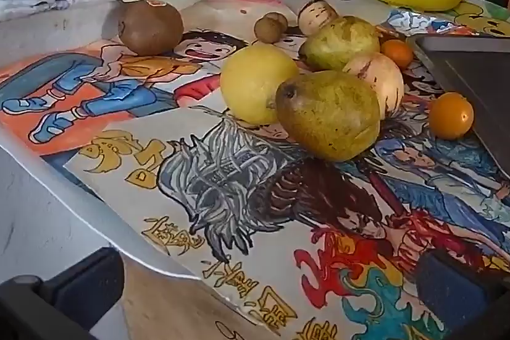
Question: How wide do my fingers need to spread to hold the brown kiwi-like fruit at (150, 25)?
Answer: 2.4 in

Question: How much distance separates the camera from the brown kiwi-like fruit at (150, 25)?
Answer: 15.6 in

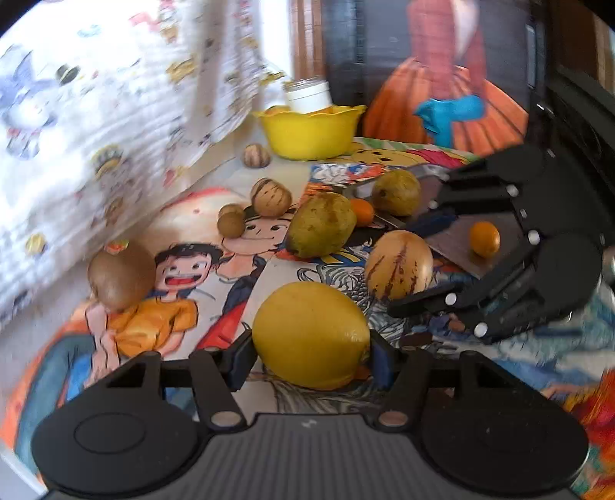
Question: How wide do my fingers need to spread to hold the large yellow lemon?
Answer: 2.2 in

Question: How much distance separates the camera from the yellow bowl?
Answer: 18.1 in

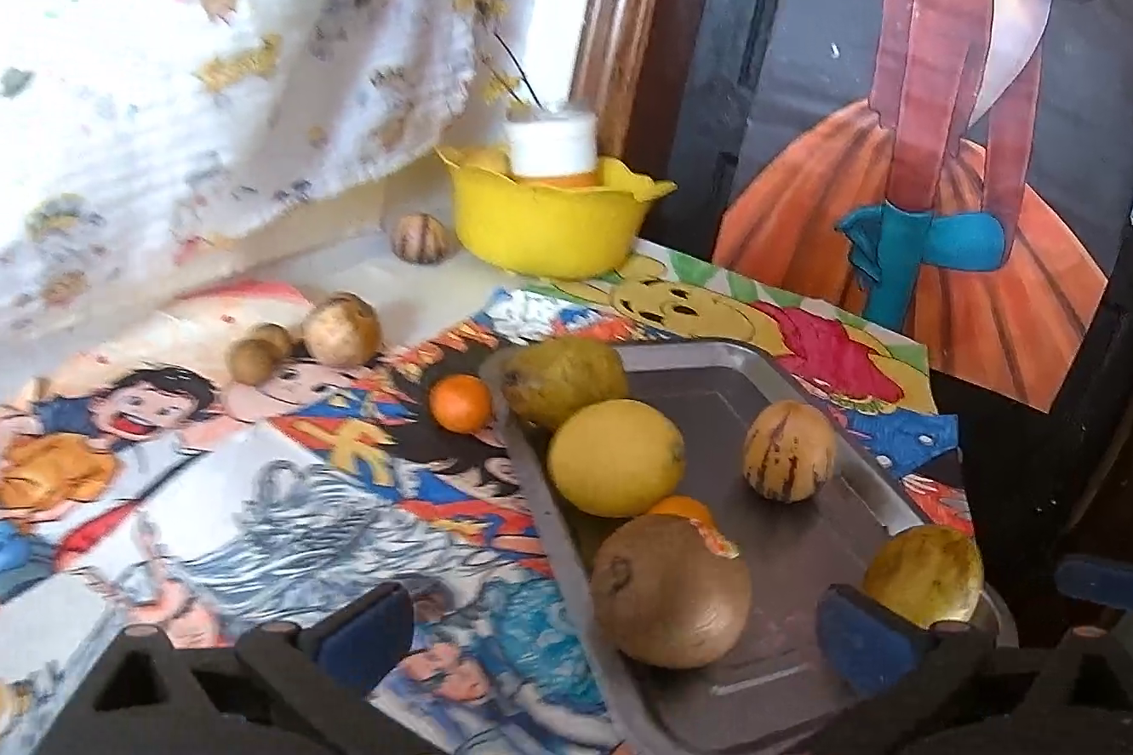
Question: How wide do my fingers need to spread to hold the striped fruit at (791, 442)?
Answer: 1.9 in

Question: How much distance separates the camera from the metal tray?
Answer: 8.9 in

